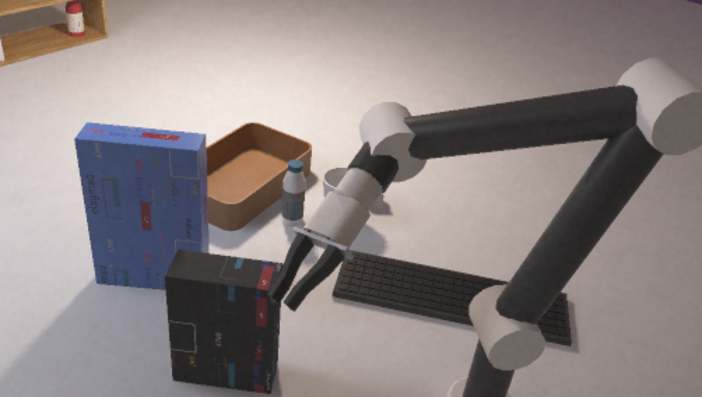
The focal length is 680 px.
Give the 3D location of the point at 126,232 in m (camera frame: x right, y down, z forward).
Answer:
(-0.382, 0.058, 1.150)

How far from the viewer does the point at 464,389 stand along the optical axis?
3.395 feet

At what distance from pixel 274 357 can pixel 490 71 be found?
1.414 metres

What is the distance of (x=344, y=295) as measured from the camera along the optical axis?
124.2 cm

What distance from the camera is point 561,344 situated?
3.956 ft

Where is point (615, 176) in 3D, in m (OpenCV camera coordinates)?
(0.310, -0.025, 0.792)

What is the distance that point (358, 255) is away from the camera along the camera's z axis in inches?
52.57

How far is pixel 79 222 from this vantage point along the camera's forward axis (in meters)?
1.355

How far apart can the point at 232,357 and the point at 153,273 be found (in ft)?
0.894

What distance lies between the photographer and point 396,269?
1307mm

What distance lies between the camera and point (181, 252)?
0.982m

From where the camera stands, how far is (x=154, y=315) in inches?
46.16

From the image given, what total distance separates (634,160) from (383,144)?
30.7 cm

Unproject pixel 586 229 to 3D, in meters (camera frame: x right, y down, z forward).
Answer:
(0.288, 0.038, 0.828)

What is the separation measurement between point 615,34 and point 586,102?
78.73 inches

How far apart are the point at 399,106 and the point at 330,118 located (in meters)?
0.875

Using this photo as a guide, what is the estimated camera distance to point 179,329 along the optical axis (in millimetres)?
995
